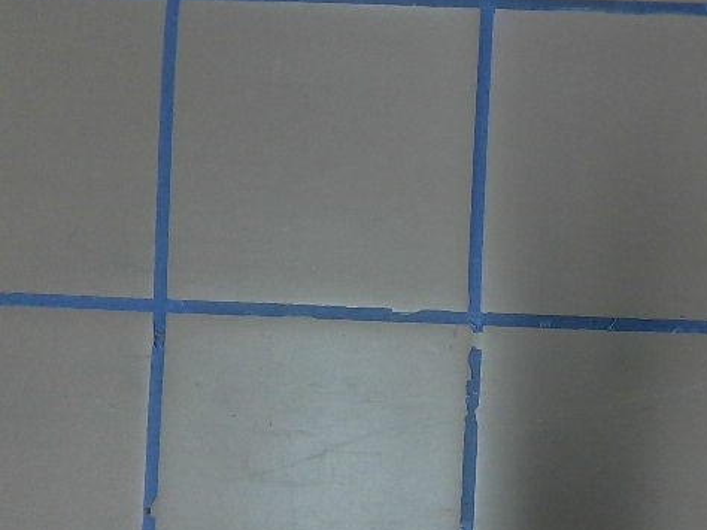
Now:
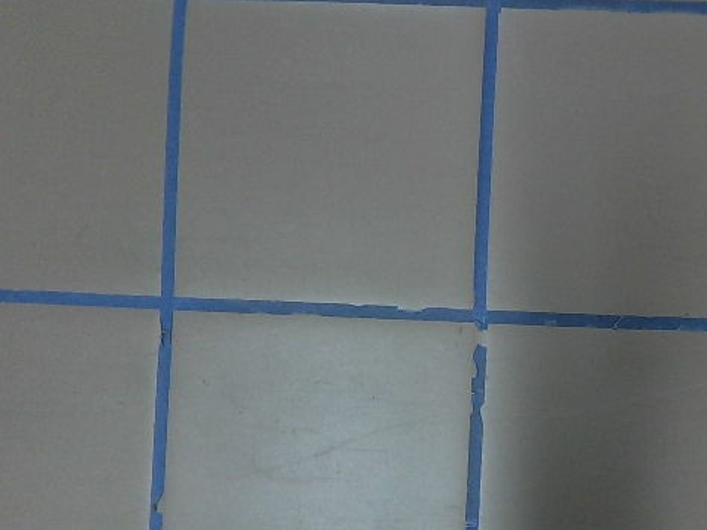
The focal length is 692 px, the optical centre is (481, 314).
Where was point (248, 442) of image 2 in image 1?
[241, 445]
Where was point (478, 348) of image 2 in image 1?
[472, 350]
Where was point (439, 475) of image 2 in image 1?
[434, 478]
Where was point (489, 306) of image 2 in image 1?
[484, 309]
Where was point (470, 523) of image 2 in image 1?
[464, 525]
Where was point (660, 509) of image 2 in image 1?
[655, 512]
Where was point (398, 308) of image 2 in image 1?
[393, 310]
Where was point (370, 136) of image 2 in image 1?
[364, 137]
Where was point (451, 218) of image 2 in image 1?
[445, 220]
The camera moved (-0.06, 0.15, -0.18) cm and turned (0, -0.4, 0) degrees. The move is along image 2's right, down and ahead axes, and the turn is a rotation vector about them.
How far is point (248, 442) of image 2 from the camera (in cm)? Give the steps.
In image 1: (241, 445)
Lens distortion: small
Corrected for the turn = (241, 445) rotated by (0, 0.4, 0) degrees = (246, 445)
Shift in y = 445 − 442 = 3 px, too small to triangulate
Depth ≈ 52.6 cm
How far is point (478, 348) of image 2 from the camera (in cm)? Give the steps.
In image 1: (472, 350)
Lens distortion: small
Corrected for the turn = (472, 350) rotated by (0, 0.4, 0) degrees = (477, 350)
Shift in y = 350 − 348 = 2 px, too small to triangulate
Depth ≈ 52.2 cm
